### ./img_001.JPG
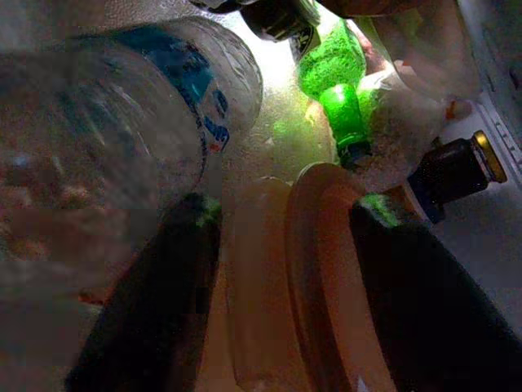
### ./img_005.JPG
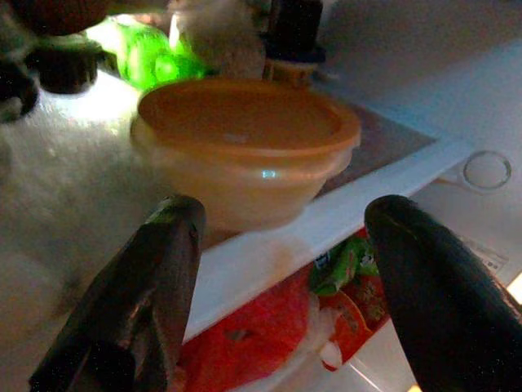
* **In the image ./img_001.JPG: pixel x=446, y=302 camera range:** 2.4 in
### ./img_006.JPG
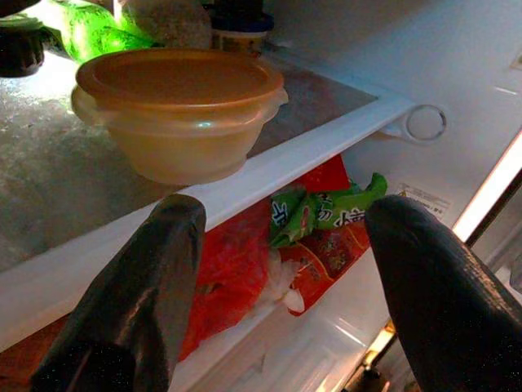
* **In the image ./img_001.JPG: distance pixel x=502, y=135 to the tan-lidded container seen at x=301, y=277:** 20.7 in
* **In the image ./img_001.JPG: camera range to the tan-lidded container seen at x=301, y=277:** 3.4 in
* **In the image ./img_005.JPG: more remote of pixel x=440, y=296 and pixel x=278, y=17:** pixel x=278, y=17
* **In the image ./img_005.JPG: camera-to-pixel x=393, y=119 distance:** 16.0 in
